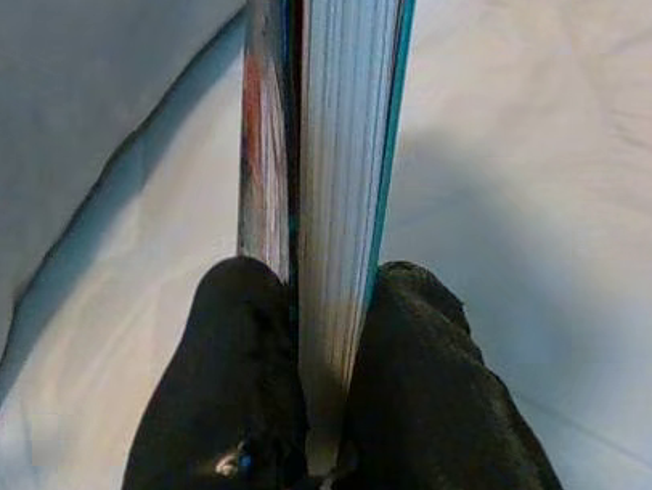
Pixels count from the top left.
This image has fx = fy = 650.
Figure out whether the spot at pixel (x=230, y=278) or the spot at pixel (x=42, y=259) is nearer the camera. spot at pixel (x=230, y=278)
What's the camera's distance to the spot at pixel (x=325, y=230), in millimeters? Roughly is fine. 72
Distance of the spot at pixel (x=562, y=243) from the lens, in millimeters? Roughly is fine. 240
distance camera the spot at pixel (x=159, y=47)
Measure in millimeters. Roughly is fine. 333
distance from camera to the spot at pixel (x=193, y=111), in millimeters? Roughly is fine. 369
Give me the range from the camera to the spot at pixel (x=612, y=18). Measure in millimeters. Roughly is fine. 291
